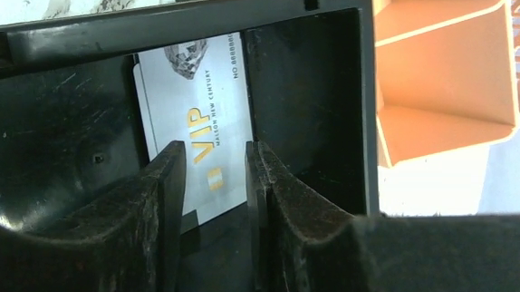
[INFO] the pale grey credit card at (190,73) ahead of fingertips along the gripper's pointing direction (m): 0.044
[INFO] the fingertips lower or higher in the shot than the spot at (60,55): lower
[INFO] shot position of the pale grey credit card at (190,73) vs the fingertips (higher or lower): higher
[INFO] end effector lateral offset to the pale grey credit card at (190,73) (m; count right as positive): -0.013
